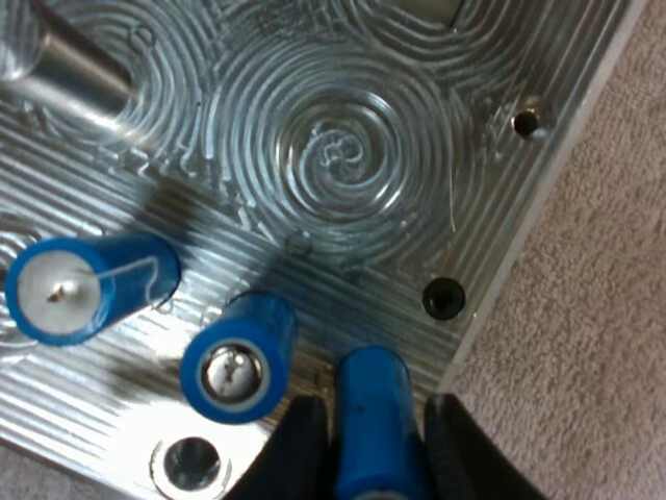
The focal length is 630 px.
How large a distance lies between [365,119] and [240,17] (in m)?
0.04

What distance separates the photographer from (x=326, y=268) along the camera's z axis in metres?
0.15

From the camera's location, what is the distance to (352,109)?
153 mm

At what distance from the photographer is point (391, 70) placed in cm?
15.3

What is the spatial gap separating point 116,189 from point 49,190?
0.02 m

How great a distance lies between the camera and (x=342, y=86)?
153 mm

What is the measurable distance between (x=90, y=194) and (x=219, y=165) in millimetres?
32

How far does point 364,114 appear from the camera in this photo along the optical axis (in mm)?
154

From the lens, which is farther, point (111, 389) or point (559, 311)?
point (559, 311)

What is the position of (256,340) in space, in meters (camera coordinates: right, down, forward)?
(-0.014, 0.014, 0.109)

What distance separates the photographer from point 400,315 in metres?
0.16

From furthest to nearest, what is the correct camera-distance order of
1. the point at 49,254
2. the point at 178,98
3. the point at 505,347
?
the point at 505,347
the point at 178,98
the point at 49,254

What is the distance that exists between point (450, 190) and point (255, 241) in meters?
0.05

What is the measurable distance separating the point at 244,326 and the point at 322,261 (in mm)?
48

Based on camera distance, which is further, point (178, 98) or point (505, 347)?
point (505, 347)

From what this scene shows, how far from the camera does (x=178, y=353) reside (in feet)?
0.51

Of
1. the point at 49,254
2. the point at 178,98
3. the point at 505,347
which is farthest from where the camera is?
the point at 505,347

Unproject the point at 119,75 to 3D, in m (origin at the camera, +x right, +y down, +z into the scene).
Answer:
(-0.050, -0.042, 0.144)

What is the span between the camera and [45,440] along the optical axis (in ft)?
0.51

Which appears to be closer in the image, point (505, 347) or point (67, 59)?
point (67, 59)

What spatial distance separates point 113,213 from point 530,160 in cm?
10.2

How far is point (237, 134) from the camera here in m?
0.15

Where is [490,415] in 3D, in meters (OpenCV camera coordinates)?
(0.051, 0.053, 0.217)
